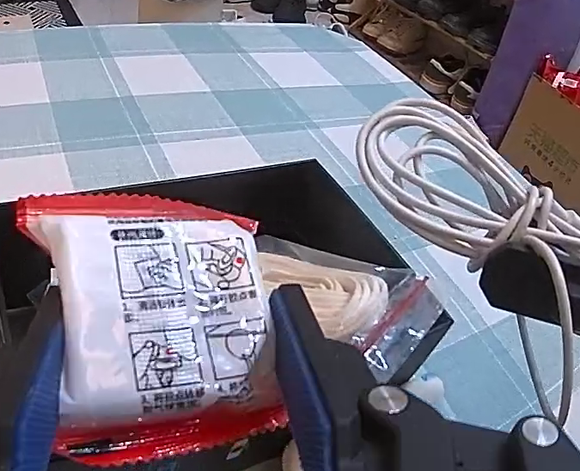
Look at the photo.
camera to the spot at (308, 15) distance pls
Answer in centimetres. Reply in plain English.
It's roughly 192.1 centimetres from the lens.
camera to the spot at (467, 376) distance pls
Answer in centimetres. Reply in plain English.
It's roughly 29.6 centimetres from the lens.
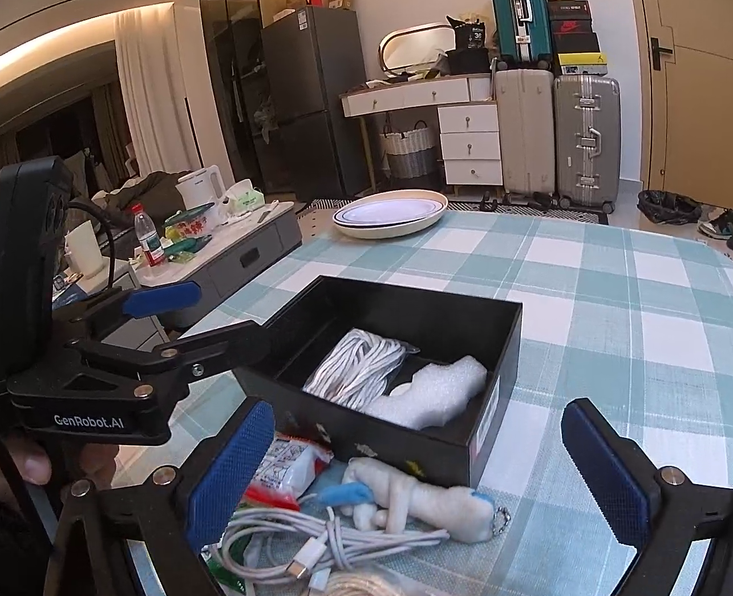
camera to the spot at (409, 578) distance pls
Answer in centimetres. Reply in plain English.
It's roughly 14.9 centimetres from the lens.
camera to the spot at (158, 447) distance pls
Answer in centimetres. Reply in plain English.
It's roughly 26.4 centimetres from the lens.
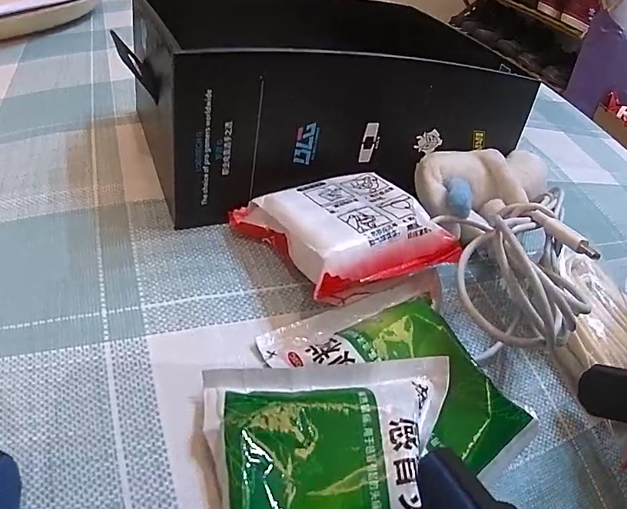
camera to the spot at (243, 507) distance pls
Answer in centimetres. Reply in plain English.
It's roughly 9.8 centimetres from the lens.
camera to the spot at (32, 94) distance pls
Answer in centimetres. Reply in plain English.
It's roughly 26.5 centimetres from the lens.
